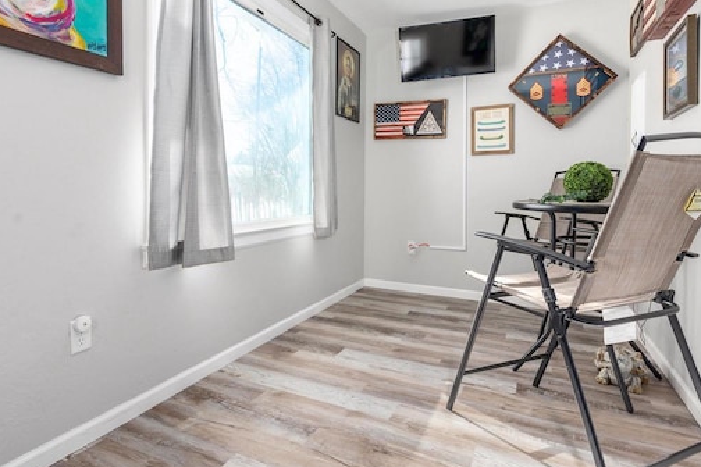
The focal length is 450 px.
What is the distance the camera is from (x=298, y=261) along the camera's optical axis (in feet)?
10.2

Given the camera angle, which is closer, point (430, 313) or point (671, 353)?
point (671, 353)

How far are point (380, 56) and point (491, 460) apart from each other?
349 cm

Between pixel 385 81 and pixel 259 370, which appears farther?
pixel 385 81

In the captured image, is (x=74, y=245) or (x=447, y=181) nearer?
(x=74, y=245)

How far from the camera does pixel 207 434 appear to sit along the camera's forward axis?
168cm

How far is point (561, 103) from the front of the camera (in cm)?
354

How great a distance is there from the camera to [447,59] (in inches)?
145

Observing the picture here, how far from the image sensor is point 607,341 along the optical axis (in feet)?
4.76

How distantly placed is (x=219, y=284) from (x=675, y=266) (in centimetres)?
191

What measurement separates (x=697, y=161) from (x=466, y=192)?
259 cm

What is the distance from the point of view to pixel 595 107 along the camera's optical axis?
352cm

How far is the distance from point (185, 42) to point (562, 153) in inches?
116

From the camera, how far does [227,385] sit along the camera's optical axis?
2110 mm

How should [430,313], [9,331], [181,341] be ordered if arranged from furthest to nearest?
1. [430,313]
2. [181,341]
3. [9,331]

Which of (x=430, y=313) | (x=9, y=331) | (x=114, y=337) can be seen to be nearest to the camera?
(x=9, y=331)

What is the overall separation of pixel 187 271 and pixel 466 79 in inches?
113

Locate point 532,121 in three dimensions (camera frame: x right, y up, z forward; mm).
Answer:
(1436, 894, 3672)

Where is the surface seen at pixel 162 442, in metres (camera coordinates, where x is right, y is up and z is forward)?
(-0.70, -0.77, 1.62)

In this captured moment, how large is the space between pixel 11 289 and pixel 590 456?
200cm

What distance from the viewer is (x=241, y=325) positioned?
2.49 m

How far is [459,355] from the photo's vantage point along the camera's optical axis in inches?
102

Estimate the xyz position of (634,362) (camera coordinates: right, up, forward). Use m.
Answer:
(1.31, -0.60, 2.20)
